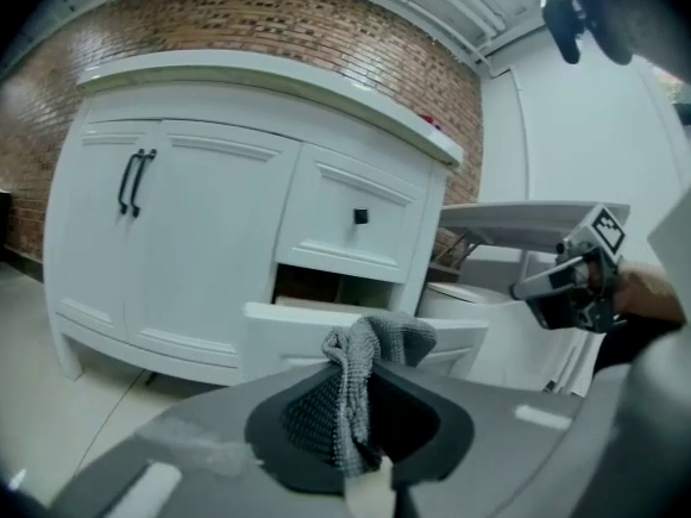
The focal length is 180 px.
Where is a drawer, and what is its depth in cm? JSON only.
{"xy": [320, 236], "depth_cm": 32.8}
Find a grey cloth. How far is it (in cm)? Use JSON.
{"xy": [402, 339], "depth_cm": 11.7}
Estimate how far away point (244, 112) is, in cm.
23.7
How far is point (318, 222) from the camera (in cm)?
32.1
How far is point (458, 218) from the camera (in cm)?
65.1
